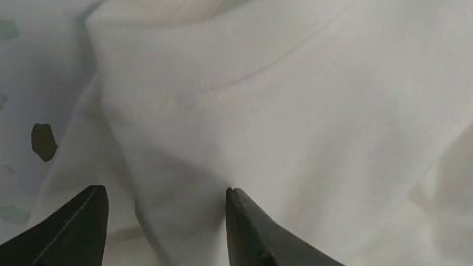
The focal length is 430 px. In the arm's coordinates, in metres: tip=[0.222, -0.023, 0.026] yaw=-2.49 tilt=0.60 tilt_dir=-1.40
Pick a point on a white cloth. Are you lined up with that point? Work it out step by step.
White cloth: pixel (326, 55)
Spot straight below the gripper: (163, 195)
Offset right in the picture ≈ 0.061 m
Offset up in the picture ≈ 0.045 m
Picture right, in the arm's axes = (cos(yaw), sin(yaw)) = (cos(-2.49), sin(-2.49)) = (-0.795, -0.606)
Picture up, in the arm's axes = (-sin(yaw), cos(yaw)) = (0.606, -0.795)
Move = offset right × picture right + offset up × picture up = 0.061 × (-0.795, -0.606) + 0.045 × (0.606, -0.795) = (-0.021, -0.073) m
Goal = tip + move = (0.222, -0.023) + (-0.021, -0.073) = (0.201, -0.096) m
Distance to move = √((-0.021)² + (-0.073)²) = 0.076 m
Lined up (within 0.02 m)? 0.076 ≥ 0.02, so no
